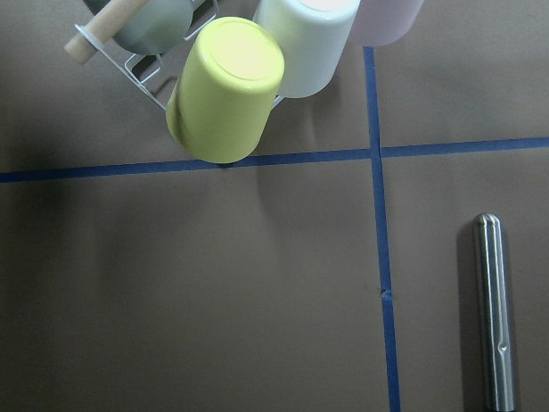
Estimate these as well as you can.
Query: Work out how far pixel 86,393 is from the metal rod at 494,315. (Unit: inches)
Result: 15.2 in
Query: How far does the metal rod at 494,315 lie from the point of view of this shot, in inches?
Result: 14.7 in
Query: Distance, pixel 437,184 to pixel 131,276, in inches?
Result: 12.0 in
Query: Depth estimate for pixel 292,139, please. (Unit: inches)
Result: 15.9 in
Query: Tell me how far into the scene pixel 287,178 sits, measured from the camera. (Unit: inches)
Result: 15.8 in
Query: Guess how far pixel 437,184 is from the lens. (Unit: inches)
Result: 15.5 in
